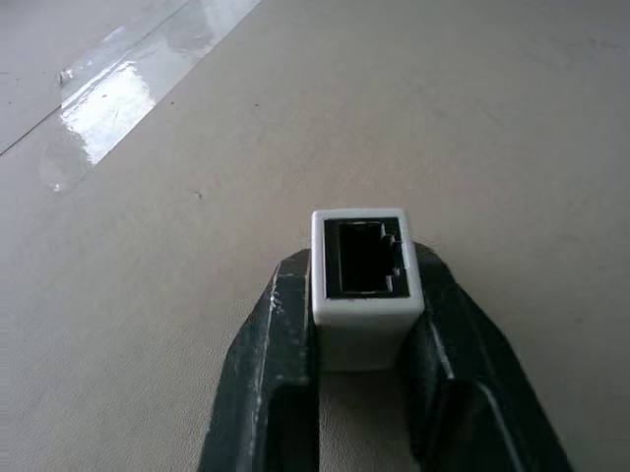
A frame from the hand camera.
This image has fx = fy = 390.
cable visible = Nope.
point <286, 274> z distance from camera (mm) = 75
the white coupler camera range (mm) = 84
